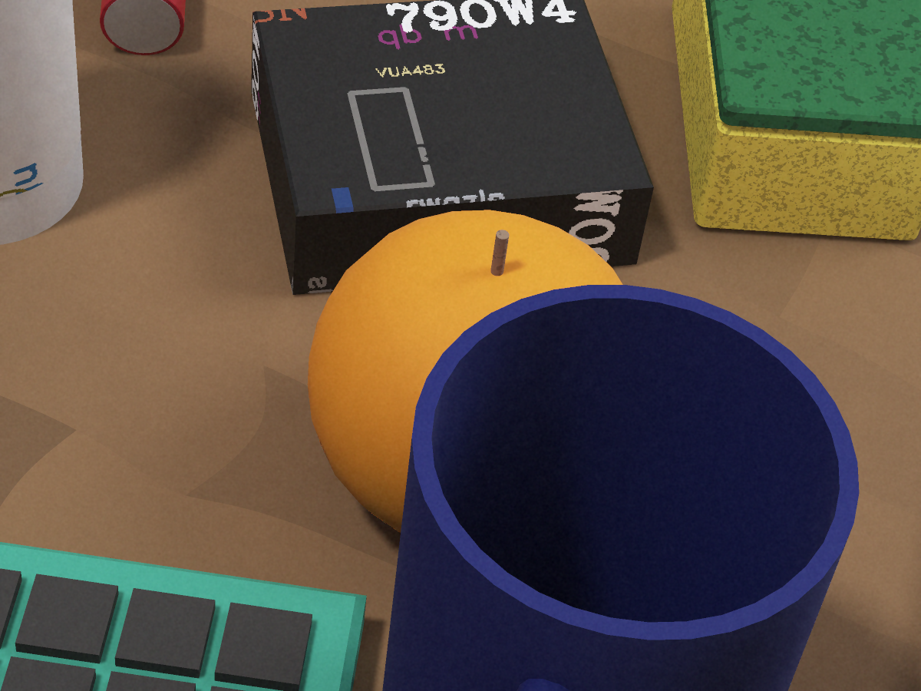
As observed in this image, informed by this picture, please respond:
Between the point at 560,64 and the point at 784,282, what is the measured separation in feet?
0.246

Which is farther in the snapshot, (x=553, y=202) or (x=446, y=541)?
(x=553, y=202)

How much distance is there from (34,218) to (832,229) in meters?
0.190

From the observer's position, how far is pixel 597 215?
1.554ft

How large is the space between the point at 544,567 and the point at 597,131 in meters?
0.129

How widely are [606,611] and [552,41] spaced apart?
16.1 cm

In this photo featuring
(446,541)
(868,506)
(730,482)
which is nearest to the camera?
(446,541)

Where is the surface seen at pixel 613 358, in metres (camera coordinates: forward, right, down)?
(0.345, 0.026, 0.002)

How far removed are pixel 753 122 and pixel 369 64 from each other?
9.2 cm

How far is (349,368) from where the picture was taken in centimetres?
39.6

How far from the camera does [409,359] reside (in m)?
0.388

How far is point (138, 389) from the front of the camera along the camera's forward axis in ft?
1.481

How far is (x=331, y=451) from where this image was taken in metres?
0.407

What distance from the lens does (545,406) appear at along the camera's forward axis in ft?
1.156

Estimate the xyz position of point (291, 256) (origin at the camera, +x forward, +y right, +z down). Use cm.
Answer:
(46.9, -3.9, -2.0)

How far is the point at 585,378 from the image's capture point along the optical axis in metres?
0.349

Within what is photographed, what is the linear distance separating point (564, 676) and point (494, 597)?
16 millimetres

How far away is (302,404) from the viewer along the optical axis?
453mm

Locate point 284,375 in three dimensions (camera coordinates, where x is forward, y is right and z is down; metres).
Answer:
(0.458, -0.039, 0.007)

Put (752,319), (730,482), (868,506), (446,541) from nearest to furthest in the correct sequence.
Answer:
1. (446,541)
2. (730,482)
3. (868,506)
4. (752,319)

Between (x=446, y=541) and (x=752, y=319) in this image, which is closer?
(x=446, y=541)

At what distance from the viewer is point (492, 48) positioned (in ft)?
1.627

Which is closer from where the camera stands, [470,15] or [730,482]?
[730,482]
